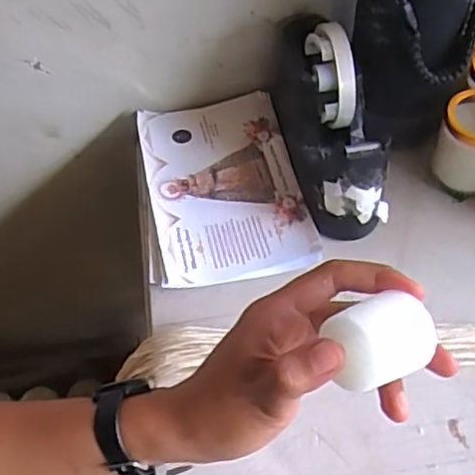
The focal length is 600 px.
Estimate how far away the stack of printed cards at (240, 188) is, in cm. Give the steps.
Edges: (209, 105), (239, 281)
Actual size ≈ 16.8 cm
Size in the image = √((239 - 209)² + (281 - 105)²) = 179 px
Distance = focal length × actual size / size in the image = 600 × 16.8 / 179 = 56.3 cm
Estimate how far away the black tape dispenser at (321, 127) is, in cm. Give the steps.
Edges: (291, 16), (365, 237)
Actual size ≈ 20.7 cm
Size in the image = √((365 - 291)² + (237 - 16)²) = 233 px
Distance = focal length × actual size / size in the image = 600 × 20.7 / 233 = 53.3 cm
